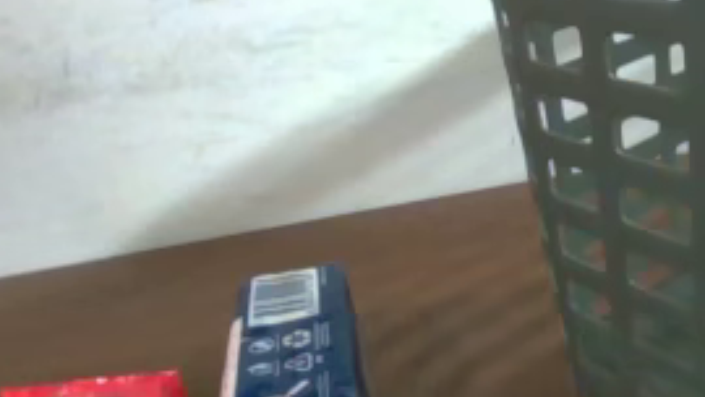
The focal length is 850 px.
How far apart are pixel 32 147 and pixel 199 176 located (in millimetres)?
110

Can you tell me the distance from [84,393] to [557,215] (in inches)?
9.97

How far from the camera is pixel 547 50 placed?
0.241m

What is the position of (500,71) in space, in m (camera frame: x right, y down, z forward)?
(0.105, -0.088, 0.603)

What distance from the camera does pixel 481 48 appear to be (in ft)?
1.958

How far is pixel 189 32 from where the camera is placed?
0.580 meters

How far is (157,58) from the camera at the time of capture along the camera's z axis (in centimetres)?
58.5

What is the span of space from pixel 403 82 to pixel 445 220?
0.100 metres

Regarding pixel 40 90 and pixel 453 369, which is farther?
pixel 40 90

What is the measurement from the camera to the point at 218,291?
0.554 metres

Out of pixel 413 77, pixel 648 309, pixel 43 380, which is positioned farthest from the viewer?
pixel 413 77

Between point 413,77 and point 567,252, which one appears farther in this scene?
point 413,77

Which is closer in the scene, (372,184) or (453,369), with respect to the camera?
(453,369)

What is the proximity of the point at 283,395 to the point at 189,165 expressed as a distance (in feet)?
1.086

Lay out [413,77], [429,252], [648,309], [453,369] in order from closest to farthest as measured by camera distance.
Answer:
[648,309] → [453,369] → [429,252] → [413,77]

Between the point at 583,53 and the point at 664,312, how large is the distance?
0.272 ft

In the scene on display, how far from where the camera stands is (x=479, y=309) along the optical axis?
476 millimetres

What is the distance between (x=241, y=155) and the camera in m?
0.612

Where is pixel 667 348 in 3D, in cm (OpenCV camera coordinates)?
(10.0, 4.7, 25.7)

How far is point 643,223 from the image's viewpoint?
25.6 centimetres

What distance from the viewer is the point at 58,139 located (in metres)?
0.600

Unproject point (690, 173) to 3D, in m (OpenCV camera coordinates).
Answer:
(0.088, -0.007, 0.215)

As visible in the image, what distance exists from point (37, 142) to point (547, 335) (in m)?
0.367
